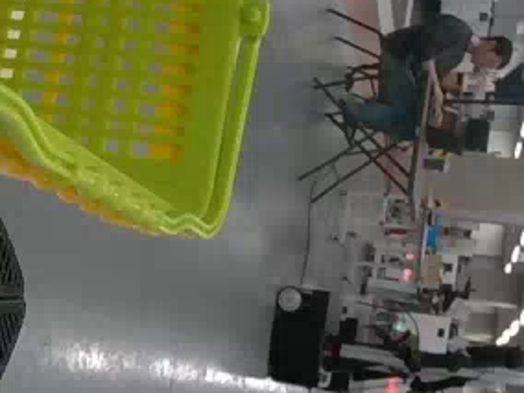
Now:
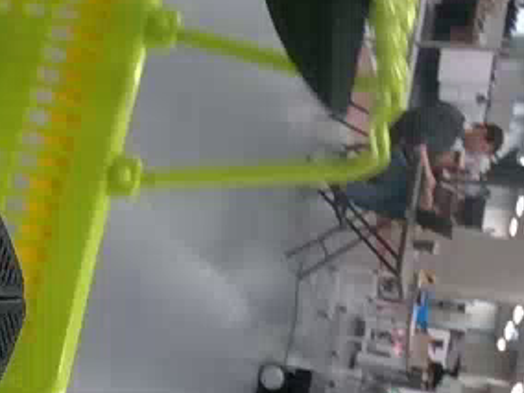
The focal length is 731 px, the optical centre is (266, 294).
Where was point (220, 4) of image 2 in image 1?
out of view
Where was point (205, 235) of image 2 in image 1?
hidden
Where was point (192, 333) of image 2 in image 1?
[213, 256]
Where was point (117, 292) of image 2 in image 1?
hidden
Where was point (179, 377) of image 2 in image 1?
[203, 300]
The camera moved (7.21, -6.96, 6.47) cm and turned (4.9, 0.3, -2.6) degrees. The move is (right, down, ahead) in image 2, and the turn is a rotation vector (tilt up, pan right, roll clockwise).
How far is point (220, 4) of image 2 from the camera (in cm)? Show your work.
Match in image 1: out of view, so can't triangulate
Depth by eye ≈ 294.1 cm
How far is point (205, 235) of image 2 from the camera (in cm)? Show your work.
Match in image 1: hidden, so can't triangulate
Depth by eye ≈ 316.3 cm
